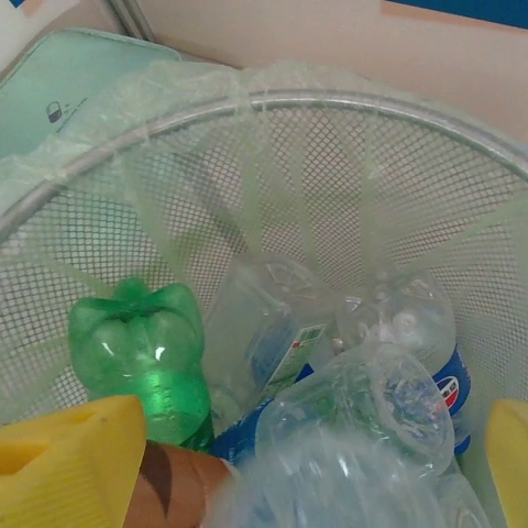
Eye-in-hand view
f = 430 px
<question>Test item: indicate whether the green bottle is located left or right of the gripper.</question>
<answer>Left</answer>
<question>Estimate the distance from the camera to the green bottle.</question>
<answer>Approximately 0.189 meters</answer>
